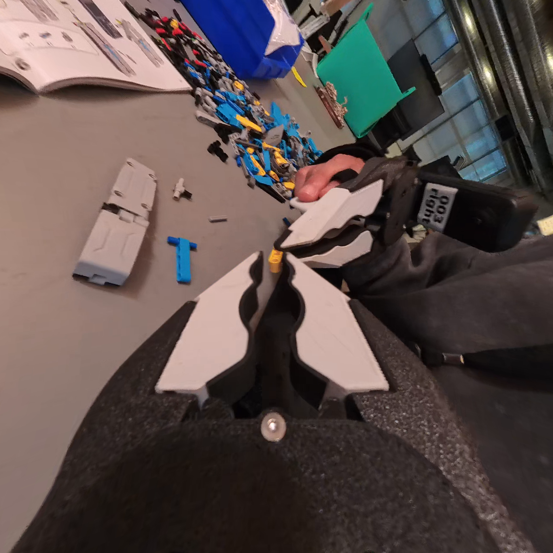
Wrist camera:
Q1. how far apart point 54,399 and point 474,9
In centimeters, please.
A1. Approximately 688.9 cm.

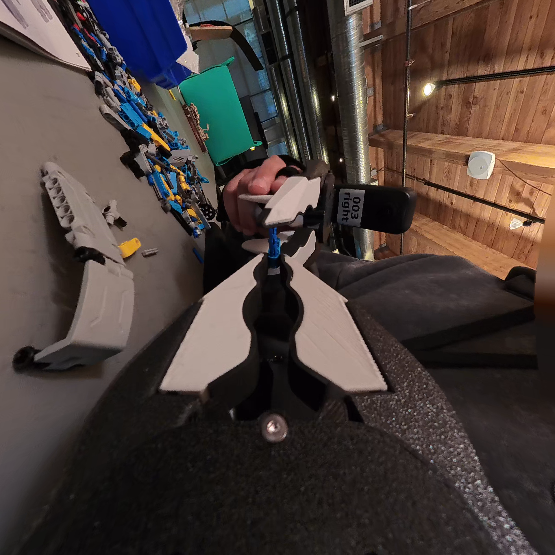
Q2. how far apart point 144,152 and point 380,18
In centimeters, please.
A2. Approximately 471.9 cm.

